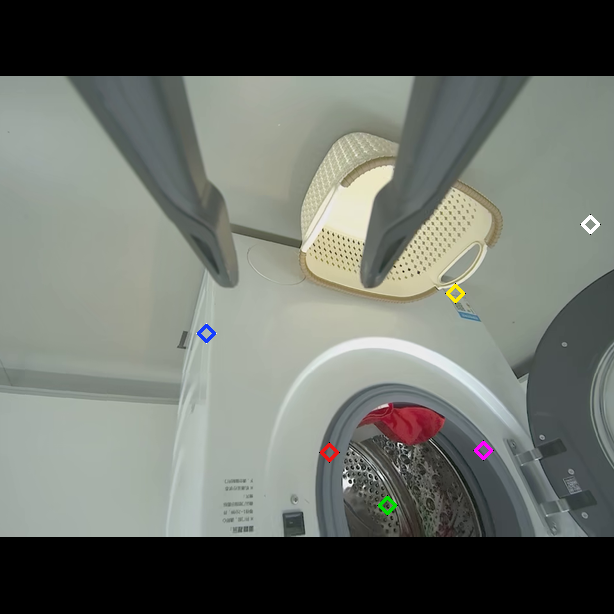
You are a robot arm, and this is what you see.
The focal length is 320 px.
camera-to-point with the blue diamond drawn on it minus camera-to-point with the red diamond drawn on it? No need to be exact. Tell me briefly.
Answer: by 7 centimetres
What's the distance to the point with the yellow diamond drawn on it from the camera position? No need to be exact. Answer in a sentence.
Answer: It's about 75 centimetres away.
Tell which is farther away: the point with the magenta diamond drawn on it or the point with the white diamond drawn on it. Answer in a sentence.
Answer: The point with the white diamond drawn on it.
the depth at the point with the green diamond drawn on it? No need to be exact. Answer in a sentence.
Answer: I'd estimate 78 centimetres.
